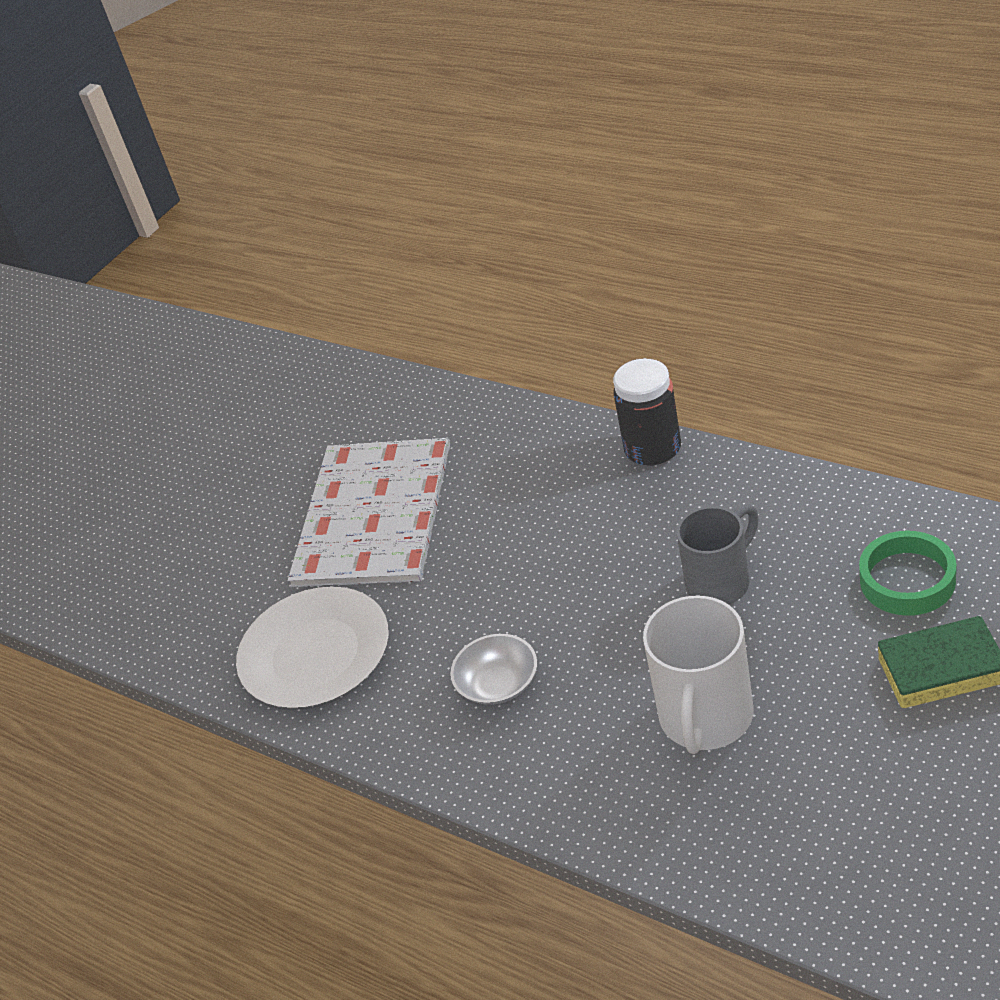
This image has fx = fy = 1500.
[request] Distance of the book at (371, 514) from the lens, in metres?
[reply] About 1.71 m from the camera.
[request] What distance separates the mug at (702, 693) from the camera, in metres?
[reply] Roughly 1.35 m.
[request] The spot at (426, 693) is how far from the camera, in metres?
[reply] That's 1.52 m.
